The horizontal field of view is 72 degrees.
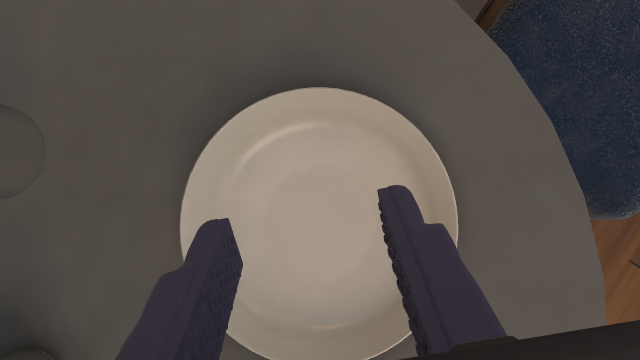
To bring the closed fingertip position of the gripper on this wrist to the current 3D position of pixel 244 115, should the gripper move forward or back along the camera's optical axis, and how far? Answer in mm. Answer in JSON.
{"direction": "forward", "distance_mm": 207}

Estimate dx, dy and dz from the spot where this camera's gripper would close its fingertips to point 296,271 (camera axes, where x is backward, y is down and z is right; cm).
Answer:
(-23.3, 6.4, -1.6)

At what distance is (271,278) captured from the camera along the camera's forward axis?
382mm

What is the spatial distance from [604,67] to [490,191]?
0.580m

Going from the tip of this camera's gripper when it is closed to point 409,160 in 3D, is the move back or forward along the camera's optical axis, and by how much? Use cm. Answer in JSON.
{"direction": "forward", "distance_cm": 21.6}

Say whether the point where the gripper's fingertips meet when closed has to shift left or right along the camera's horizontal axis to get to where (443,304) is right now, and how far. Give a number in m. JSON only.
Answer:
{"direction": "right", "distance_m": 0.029}

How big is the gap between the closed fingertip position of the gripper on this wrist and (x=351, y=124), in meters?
0.238

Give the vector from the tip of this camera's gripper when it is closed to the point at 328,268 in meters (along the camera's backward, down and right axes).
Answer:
(-0.231, 0.061, 0.012)

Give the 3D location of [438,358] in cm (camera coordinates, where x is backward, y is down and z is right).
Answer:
(-6.1, 2.5, 1.7)

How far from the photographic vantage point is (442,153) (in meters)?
0.390

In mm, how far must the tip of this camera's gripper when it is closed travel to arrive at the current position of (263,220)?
244

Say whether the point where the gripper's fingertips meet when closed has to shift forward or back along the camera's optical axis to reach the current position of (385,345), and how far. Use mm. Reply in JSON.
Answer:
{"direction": "forward", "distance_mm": 181}

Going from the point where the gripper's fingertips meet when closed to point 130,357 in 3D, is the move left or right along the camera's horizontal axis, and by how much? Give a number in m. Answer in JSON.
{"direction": "left", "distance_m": 0.036}

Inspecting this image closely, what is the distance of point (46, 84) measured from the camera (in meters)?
0.427

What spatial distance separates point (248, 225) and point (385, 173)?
129mm

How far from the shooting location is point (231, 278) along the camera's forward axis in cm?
13.7

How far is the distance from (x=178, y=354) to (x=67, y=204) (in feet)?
1.260

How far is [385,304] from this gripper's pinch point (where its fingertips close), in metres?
0.237

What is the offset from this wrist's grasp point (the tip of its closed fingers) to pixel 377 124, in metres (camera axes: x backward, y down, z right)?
(-0.215, -0.063, 0.052)

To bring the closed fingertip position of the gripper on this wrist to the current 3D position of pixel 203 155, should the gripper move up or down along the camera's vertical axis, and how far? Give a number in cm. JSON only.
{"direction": "up", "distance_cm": 3.7}
